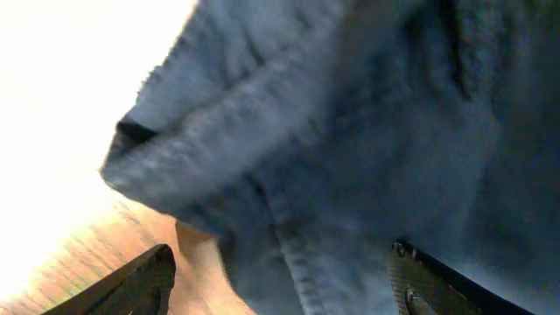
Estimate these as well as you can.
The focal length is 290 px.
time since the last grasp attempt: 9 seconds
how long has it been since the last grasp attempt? it's been 9 seconds since the last grasp attempt.
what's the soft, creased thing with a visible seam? a piece of fabric or clothing
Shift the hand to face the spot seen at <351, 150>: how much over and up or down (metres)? Right: 0.023m, then up: 0.034m.
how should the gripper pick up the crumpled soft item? pinch a raised fold gently and lift it slowly so it doesn't slip out.
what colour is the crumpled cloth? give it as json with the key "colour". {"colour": "blue"}
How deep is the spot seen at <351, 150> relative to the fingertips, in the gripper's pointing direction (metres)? 0.012m.
